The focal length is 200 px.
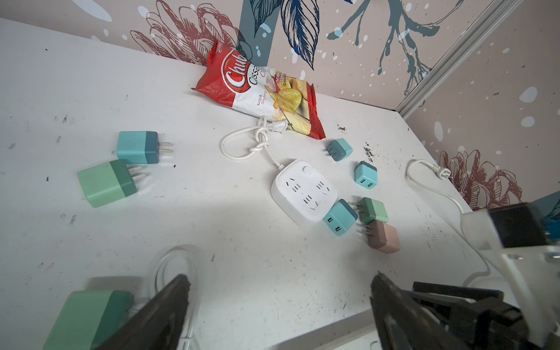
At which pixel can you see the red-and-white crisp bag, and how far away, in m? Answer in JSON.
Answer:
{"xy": [260, 94], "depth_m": 0.401}

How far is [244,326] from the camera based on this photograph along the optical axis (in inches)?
8.64

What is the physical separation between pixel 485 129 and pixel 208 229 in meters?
0.759

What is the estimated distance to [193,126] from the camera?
0.356m

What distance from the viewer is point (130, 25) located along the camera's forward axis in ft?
1.341

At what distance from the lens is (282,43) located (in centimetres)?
50.7

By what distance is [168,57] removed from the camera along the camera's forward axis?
46.6cm

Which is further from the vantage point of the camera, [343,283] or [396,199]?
[396,199]

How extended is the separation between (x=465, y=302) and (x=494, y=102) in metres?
0.645

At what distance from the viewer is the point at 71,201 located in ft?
0.749

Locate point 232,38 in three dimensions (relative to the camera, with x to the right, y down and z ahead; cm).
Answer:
(-11.2, -29.6, 47.4)

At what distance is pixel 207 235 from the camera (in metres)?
0.260

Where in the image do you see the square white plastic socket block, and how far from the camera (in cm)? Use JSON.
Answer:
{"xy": [304, 191], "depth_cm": 32.1}

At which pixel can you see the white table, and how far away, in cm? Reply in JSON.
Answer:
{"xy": [90, 76], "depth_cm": 33.9}

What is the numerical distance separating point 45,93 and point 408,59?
85.8 cm

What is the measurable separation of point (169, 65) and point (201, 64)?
8.9 cm

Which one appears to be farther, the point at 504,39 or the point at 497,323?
the point at 504,39

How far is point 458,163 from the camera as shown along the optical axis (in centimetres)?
61.3

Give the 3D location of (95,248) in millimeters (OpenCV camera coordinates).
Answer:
(-198, 78, 213)

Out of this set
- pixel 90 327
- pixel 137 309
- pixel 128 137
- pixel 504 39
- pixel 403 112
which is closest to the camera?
pixel 90 327
